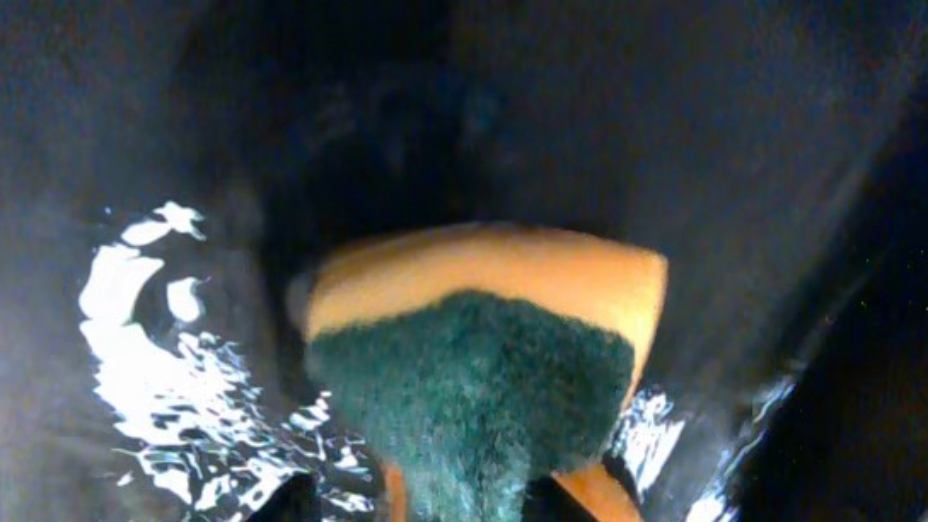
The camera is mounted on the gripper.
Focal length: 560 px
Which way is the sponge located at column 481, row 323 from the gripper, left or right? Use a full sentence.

The lateral correction needed for the sponge located at column 481, row 323 is to the right.

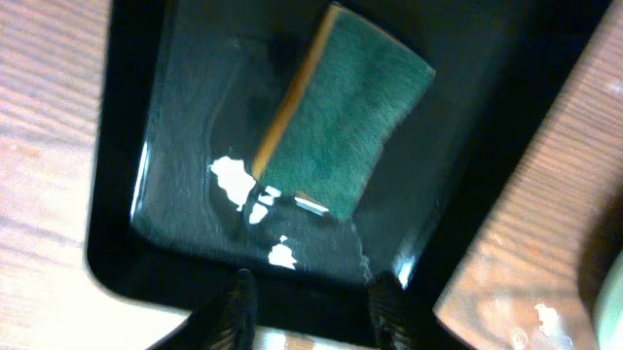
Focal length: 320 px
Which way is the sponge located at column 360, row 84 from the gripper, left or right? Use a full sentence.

The lateral correction needed for the sponge located at column 360, row 84 is to the right.

